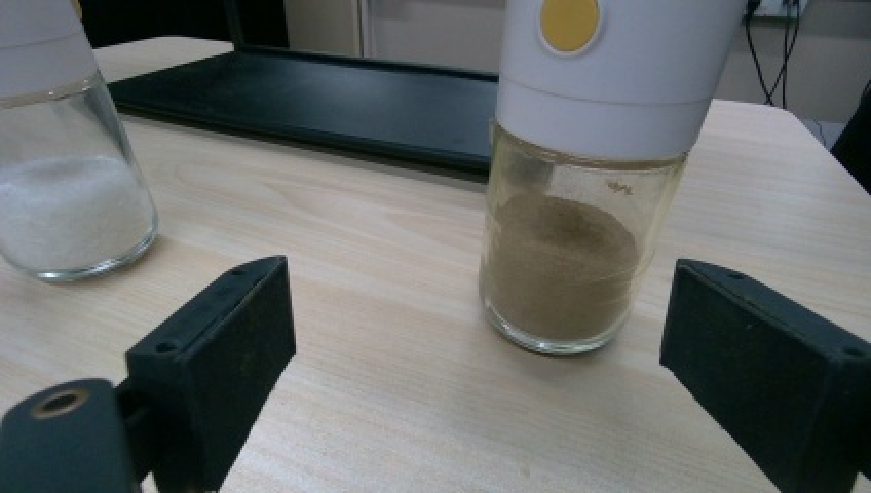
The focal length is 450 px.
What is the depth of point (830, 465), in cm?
6.4
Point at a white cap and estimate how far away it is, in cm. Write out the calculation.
Pixel: (613, 66)
Edges: (500, 80), (717, 80)
Apparent span = 717 − 500 = 217 px
Physical span ≈ 5.5 cm
Distance from the camera = focal length × physical span / apparent span = 450 × 5.5 / 217 = 11.4 cm
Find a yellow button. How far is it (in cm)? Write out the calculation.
Pixel: (570, 35)
Edges: (541, 26), (596, 26)
Apparent span = 596 − 541 = 55 px
Physical span ≈ 1.3 cm
Distance from the camera = focal length × physical span / apparent span = 450 × 1.3 / 55 = 10.6 cm
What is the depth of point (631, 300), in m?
0.160
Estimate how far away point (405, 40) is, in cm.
170.6
